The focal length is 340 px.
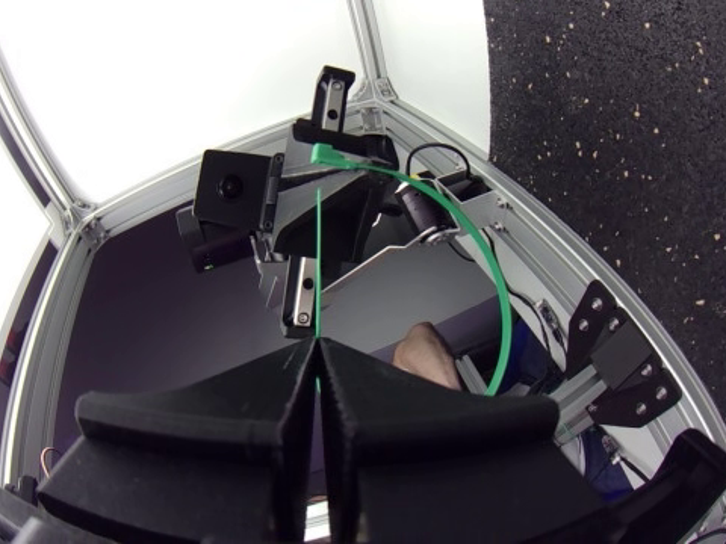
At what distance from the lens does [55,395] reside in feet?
1.134

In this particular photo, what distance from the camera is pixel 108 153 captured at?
1.807 ft

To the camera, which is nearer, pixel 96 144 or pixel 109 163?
pixel 96 144

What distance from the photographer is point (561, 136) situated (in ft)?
0.951

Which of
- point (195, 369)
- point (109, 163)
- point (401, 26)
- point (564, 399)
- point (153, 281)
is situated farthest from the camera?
point (153, 281)

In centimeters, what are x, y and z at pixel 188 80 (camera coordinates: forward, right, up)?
(53.7, -33.6, 37.9)

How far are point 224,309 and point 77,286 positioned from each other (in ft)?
3.509

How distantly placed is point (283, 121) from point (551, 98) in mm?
558

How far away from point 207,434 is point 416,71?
63.2 centimetres

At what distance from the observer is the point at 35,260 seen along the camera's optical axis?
428mm

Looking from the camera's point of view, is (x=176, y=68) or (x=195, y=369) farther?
(x=195, y=369)

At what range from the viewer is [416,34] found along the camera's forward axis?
463mm

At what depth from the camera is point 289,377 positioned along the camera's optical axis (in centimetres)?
6.6

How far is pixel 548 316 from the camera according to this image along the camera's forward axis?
443mm

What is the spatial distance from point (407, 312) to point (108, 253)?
1.892m

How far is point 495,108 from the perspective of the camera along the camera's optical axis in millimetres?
372

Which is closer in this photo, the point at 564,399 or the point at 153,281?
the point at 564,399

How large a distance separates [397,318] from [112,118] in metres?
1.298

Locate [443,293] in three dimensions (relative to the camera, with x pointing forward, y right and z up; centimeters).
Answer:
(156.1, 37.5, -10.3)

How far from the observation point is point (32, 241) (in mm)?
427

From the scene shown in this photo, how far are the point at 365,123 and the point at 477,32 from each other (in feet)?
1.283

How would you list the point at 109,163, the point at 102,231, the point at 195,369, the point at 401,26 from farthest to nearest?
the point at 195,369, the point at 102,231, the point at 109,163, the point at 401,26

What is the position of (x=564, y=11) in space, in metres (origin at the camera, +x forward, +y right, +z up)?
(0.195, 0.188, 0.221)
